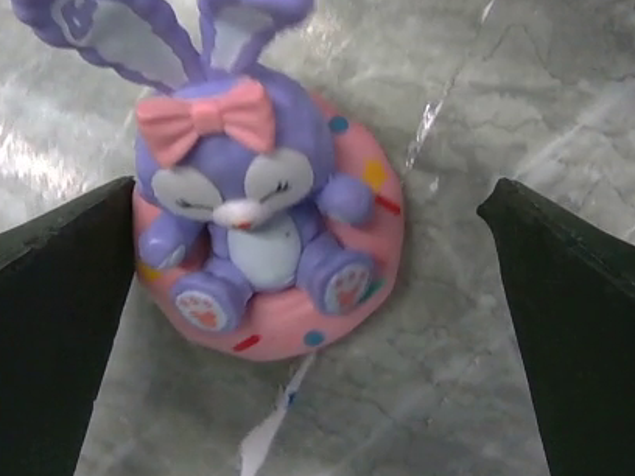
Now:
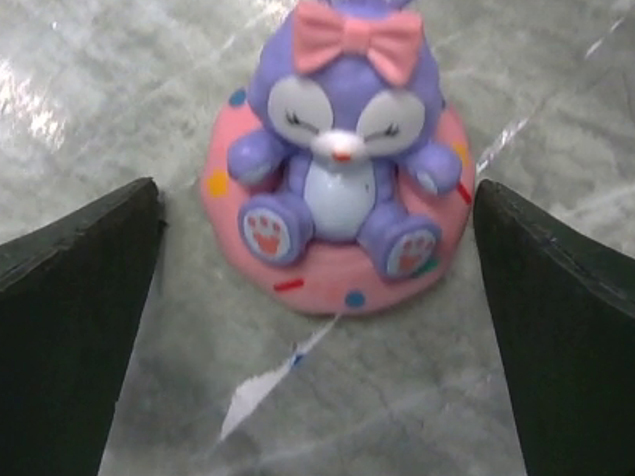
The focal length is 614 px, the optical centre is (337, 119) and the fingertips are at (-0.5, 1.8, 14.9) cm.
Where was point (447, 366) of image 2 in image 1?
[434, 361]
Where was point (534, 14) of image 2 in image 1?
out of view
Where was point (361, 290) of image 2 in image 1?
[316, 328]
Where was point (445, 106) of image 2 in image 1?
[348, 126]
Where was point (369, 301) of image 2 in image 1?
[328, 334]
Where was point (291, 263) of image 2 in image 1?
[237, 327]
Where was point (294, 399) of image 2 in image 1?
[300, 435]
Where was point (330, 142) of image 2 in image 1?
[227, 214]
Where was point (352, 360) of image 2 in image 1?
[342, 383]
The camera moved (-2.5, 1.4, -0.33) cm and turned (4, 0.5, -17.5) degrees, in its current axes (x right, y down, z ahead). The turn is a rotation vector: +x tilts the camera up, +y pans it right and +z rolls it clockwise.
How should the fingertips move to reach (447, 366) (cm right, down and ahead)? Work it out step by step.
In image 1: (434, 361)
Lens distortion: small
Corrected for the turn = (434, 361) rotated by (-4, -0.5, 17.5) degrees = (345, 429)
Disparity in x = 345 - 447 = -102 px
Pixels from centre = 345 - 337 = 8 px
Depth = (focal length * move right - pixels from centre * move ahead) / disparity = (614 * (-2.5) - 8 * (-0.33)) / (-102) = (-1535 - (-2.64)) / (-102) = -1532.36 / (-102) = 15.0 cm
Right of the camera = (x - centre x) * depth / focal length = (447 - 337) * 15.0 / 614 = 2.7 cm
Down from the camera = (y - centre y) * depth / focal length = (366 - 119) * 15.0 / 614 = 6.0 cm
From the fingertips = (right, down, depth) - fingertips = (2.7, 6.0, 15.0) - (-0.5, 1.8, 14.9) = (3.2, 4.2, 0.1) cm
Between the fingers? no
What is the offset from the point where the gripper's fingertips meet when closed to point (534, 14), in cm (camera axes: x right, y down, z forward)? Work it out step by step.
In image 1: out of view, so can't triangulate
Depth ~ 15.8 cm
Right of the camera = (x - centre x) * depth / focal length = (534 - 337) * 15.8 / 614 = 5.1 cm
Down from the camera = (y - centre y) * depth / focal length = (14 - 119) * 15.8 / 614 = -2.7 cm
From the fingertips = (right, down, depth) - fingertips = (5.1, -2.7, 15.8) - (-0.5, 1.8, 14.9) = (5.6, -4.5, 0.9) cm
Between the fingers? no
